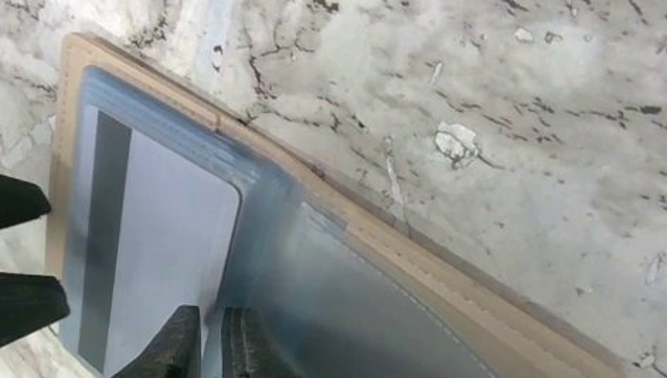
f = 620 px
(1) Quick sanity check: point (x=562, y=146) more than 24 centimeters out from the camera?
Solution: nope
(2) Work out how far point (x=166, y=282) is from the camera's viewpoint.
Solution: Measured from the camera, point (x=166, y=282) is 15.9 centimeters away.
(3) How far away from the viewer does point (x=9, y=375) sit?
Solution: From the viewpoint of this photo, point (x=9, y=375) is 25.7 centimeters away.
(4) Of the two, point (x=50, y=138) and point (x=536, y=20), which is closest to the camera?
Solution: In the depth comparison of point (x=50, y=138) and point (x=536, y=20), the closer one is point (x=536, y=20).
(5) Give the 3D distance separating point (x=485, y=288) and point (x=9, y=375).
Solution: distance from point (x=485, y=288) to point (x=9, y=375) is roughly 23.3 centimeters
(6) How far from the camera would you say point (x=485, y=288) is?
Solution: Point (x=485, y=288) sits 12.1 centimeters from the camera.
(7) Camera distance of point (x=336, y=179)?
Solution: The distance from the camera to point (x=336, y=179) is 13.5 centimeters.
